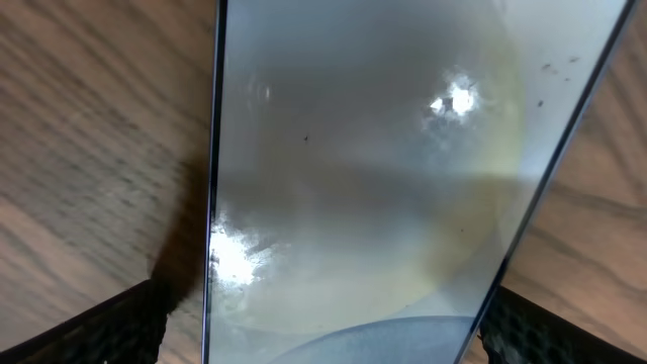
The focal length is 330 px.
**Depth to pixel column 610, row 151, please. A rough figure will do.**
~8 centimetres

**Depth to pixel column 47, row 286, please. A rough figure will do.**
~10 centimetres

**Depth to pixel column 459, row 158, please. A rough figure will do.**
~8 centimetres

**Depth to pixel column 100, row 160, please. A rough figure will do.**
~8 centimetres

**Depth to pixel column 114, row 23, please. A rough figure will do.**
~7 centimetres

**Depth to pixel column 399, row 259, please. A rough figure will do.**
~8 centimetres

